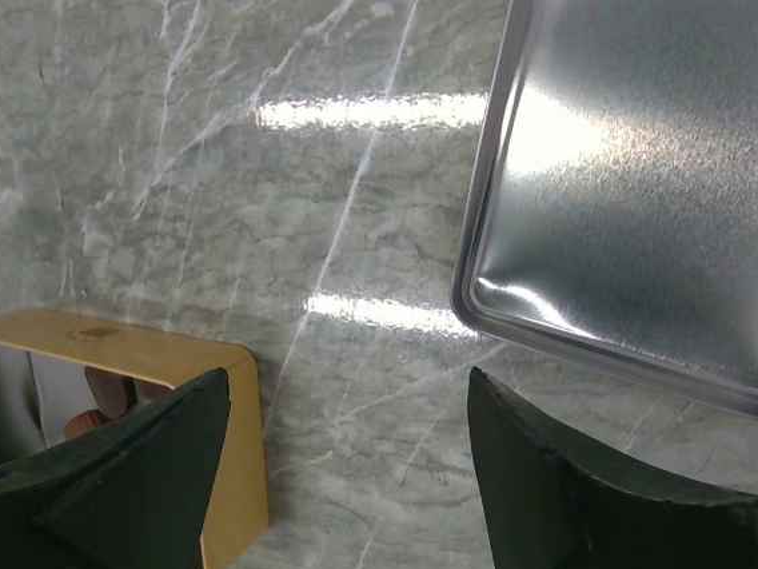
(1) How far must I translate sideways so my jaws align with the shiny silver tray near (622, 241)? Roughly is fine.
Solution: 9 centimeters right.
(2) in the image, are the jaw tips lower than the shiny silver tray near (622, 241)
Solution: Yes.
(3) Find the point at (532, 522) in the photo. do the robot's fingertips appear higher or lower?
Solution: Higher.
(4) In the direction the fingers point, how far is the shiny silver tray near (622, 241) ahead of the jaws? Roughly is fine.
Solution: About 5 centimeters.
